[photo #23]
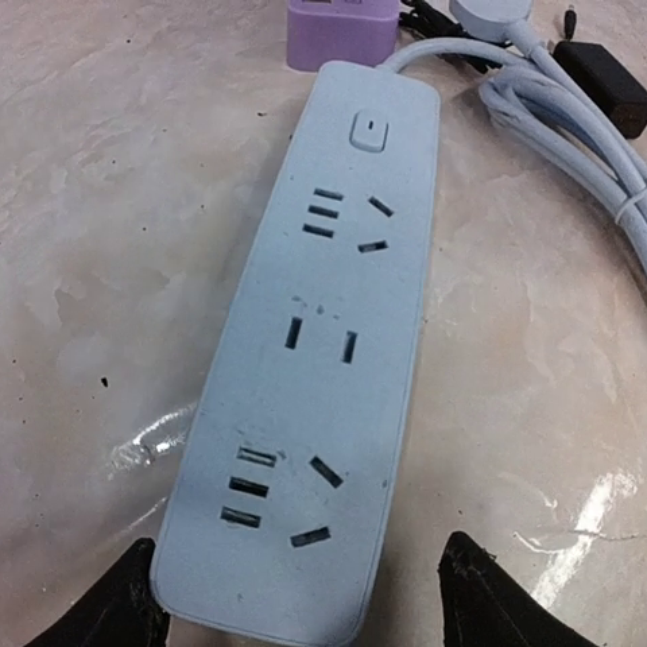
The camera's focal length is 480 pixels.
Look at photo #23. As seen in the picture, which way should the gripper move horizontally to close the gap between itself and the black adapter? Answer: Right
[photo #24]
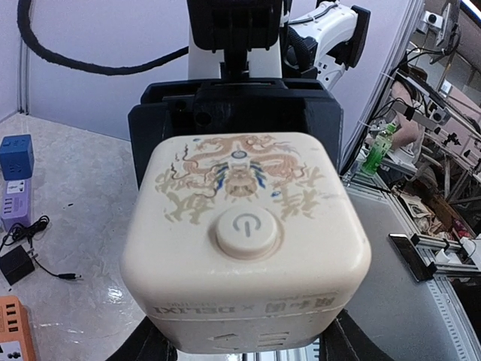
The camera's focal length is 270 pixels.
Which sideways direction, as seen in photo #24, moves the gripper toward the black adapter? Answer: Left
